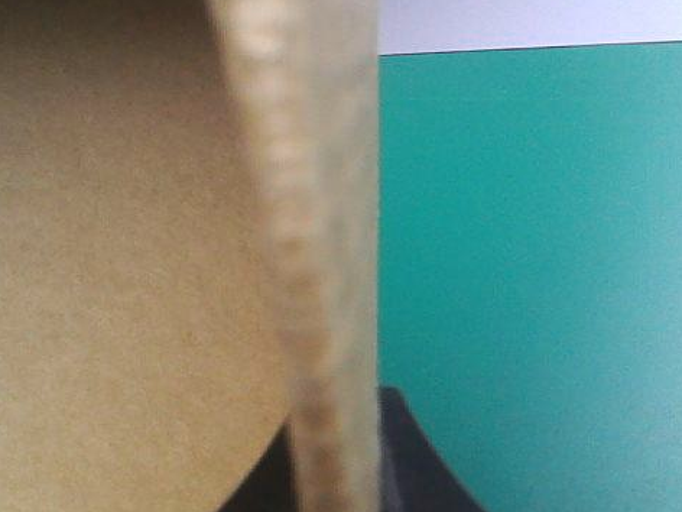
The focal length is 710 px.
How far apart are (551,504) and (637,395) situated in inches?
3.18

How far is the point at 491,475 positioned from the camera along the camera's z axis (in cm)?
43.9

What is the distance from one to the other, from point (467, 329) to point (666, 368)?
129mm

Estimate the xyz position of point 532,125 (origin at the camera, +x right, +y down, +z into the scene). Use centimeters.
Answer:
(15.0, -10.3, 56.1)

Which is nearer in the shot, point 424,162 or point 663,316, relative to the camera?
point 663,316

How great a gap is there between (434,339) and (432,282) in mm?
46

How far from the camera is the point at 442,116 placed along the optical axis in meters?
0.614

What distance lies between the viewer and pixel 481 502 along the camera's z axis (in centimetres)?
43.4

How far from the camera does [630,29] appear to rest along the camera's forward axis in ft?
1.858

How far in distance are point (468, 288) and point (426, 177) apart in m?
0.118

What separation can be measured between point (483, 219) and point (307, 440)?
0.458 meters

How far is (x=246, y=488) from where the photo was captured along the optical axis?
0.087 m

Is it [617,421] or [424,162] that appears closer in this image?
[617,421]

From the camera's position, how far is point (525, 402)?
0.451 metres

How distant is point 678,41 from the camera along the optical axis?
1.760 ft

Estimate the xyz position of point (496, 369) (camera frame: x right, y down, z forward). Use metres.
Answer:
(0.102, 0.075, 0.472)

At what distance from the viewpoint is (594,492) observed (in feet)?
1.330

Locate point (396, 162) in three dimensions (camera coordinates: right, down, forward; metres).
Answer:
(0.048, -0.080, 0.614)

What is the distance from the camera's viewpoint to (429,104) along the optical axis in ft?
2.065

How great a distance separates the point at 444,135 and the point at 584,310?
0.208 meters
